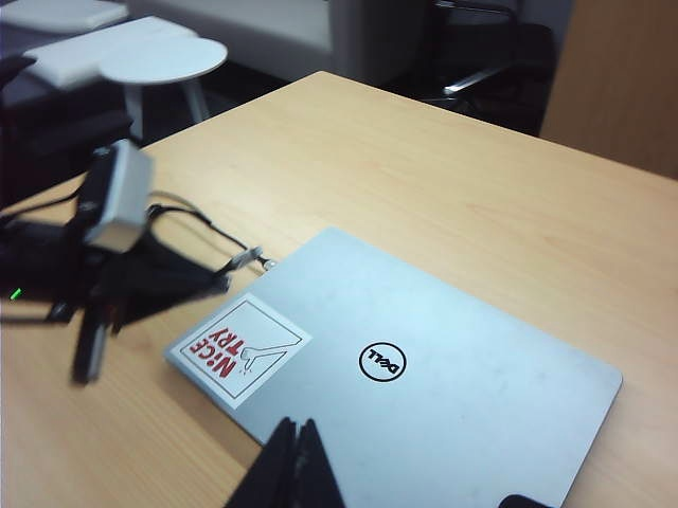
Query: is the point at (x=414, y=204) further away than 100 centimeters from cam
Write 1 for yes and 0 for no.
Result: 0
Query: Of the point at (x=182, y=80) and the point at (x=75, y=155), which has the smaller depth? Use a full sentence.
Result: Comparing the point at (x=182, y=80) with the point at (x=75, y=155), the nearer to the camera is the point at (x=75, y=155).
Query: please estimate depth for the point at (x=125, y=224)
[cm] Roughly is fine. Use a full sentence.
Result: Judging by eye, the point at (x=125, y=224) is 28 centimeters from the camera.
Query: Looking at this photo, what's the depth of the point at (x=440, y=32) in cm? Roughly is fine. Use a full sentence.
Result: Measured from the camera, the point at (x=440, y=32) is 197 centimeters away.
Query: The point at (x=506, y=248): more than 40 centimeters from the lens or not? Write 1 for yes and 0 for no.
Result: 1
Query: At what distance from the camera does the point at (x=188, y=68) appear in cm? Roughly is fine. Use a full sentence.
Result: The range from the camera to the point at (x=188, y=68) is 190 centimeters.
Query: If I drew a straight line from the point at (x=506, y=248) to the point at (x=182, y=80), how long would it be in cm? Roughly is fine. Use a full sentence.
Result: The straight-line distance between the point at (x=506, y=248) and the point at (x=182, y=80) is 169 centimeters.
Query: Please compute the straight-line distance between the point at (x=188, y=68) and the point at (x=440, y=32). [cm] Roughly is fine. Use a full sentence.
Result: Taking depth into account, the point at (x=188, y=68) and the point at (x=440, y=32) are 102 centimeters apart.
